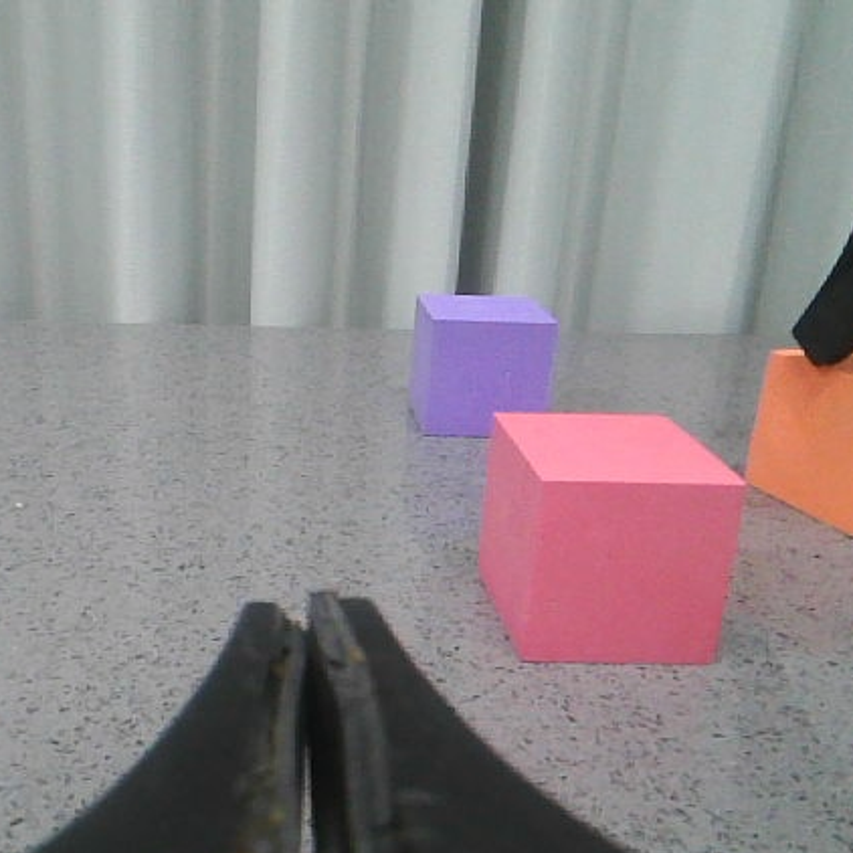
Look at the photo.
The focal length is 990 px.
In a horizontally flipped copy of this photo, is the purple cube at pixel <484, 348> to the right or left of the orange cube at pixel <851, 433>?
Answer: right
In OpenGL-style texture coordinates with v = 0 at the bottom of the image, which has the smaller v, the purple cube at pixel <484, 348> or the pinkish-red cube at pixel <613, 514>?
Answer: the pinkish-red cube
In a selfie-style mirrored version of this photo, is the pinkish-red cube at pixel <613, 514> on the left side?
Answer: yes
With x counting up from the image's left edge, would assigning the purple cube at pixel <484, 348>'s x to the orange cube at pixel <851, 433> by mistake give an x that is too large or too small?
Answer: too small
